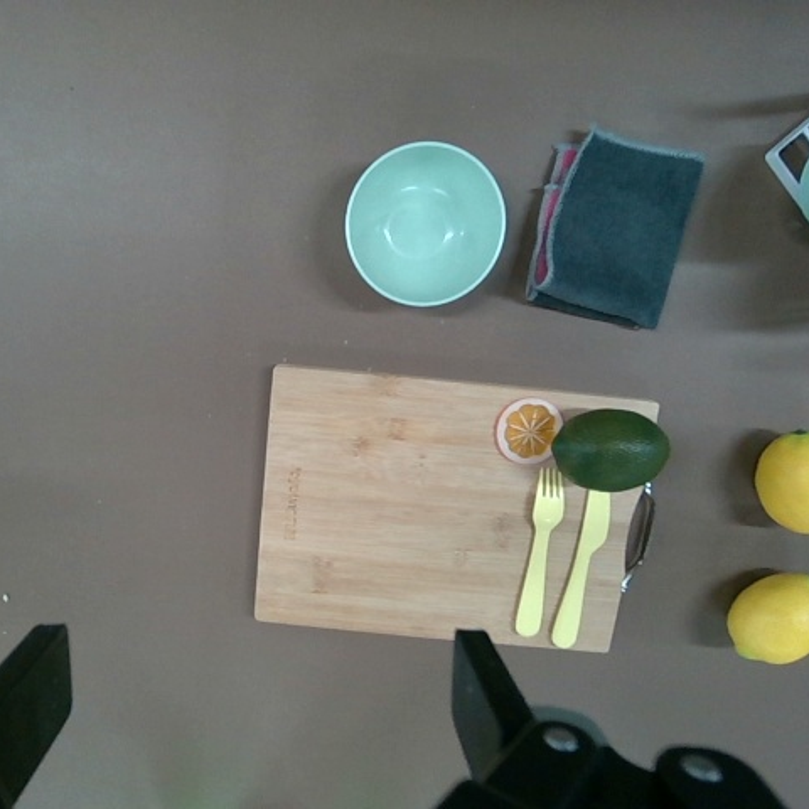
1. Horizontally speaking, is the green avocado right of the tool tip?
a) Yes
b) No
a)
2. Say how far the tool tip is from the orange slice.
a) 0.23 m
b) 0.43 m
c) 0.81 m
d) 0.12 m
b)
3. From the fingertips, how far forward (along the gripper axis) is the green avocado?
a) 0.53 m
b) 0.86 m
c) 0.21 m
d) 0.33 m
d)
4. lateral delta fingertips to the cutting board located at (398, 513)
a) 0.09 m to the left
b) 0.09 m to the right
b)
5. How far ahead of your fingertips is the cutting board located at (398, 513), counting only the way the gripper faces?
a) 0.40 m
b) 0.24 m
a)
